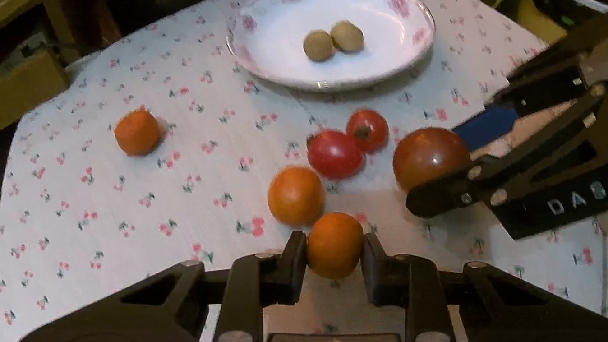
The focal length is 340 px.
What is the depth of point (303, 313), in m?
0.16
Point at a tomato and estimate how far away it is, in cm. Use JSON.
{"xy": [366, 124], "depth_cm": 21.1}
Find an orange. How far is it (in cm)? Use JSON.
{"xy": [336, 234], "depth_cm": 14.2}
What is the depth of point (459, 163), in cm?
16.4
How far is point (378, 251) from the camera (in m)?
0.12
